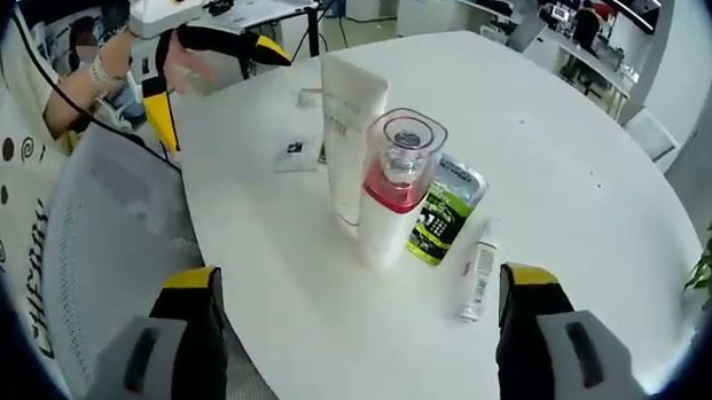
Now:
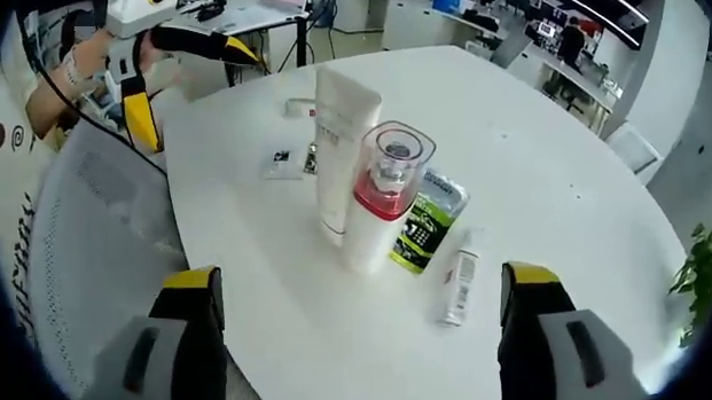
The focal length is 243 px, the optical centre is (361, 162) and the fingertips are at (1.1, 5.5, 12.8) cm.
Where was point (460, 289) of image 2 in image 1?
[478, 283]
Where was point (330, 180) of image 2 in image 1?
[341, 172]
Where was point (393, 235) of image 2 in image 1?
[408, 227]
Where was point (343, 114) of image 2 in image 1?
[350, 102]
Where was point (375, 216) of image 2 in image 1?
[387, 208]
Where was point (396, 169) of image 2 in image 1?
[406, 159]
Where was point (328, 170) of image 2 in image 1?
[338, 161]
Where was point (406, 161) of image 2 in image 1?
[417, 150]
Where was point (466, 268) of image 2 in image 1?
[484, 261]
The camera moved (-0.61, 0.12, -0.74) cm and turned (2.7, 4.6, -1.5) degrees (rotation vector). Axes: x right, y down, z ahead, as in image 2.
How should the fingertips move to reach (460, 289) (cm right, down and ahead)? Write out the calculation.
In image 1: (478, 283)
Lens distortion: too large to triangulate
Depth ≈ 20.4 cm
Right of the camera ≈ 10.0 cm
Down from the camera ≈ 12.8 cm
Offset = (right, down, depth) - fingertips = (10.0, 12.8, 20.4) - (1.1, 5.5, 12.8) = (8.9, 7.3, 7.6) cm
Between the fingers? no
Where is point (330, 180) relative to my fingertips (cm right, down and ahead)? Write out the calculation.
In image 1: (341, 172)
Lens distortion: small
Corrected for the turn = (341, 172) rotated by (-2.7, -4.6, 1.5) degrees = (321, 183)
Disparity in x = 321 - 330 = -9 px, too small to triangulate
Depth ≈ 19.6 cm
Right of the camera = (x - centre x) × depth / focal length = (330 - 361) × 19.6 / 243 = -2.5 cm
Down from the camera = (y - centre y) × depth / focal length = (180 - 162) × 19.6 / 243 = 1.5 cm
Offset = (right, down, depth) - fingertips = (-2.5, 1.5, 19.6) - (1.1, 5.5, 12.8) = (-3.6, -4.0, 6.8) cm
Between the fingers? no
